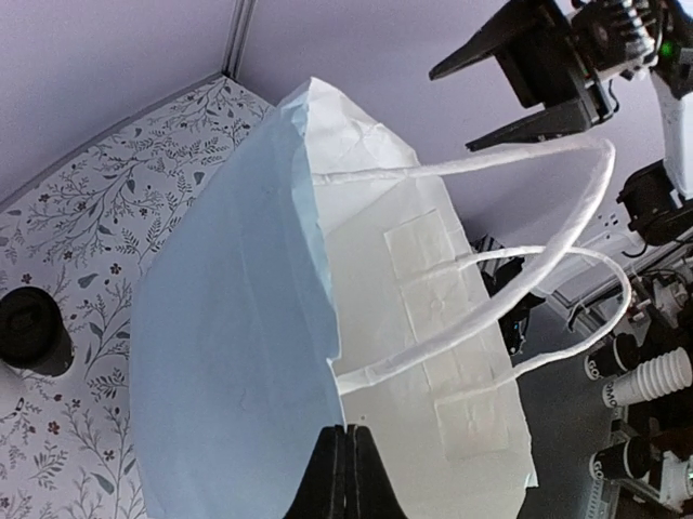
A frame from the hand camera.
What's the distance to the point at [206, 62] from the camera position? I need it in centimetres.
71.8 centimetres
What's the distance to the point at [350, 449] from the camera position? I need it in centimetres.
8.0 centimetres
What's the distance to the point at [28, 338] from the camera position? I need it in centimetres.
26.6 centimetres
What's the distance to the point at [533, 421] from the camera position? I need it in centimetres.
57.1 centimetres
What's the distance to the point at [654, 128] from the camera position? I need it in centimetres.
47.7 centimetres
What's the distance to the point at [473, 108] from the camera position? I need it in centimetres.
62.6 centimetres
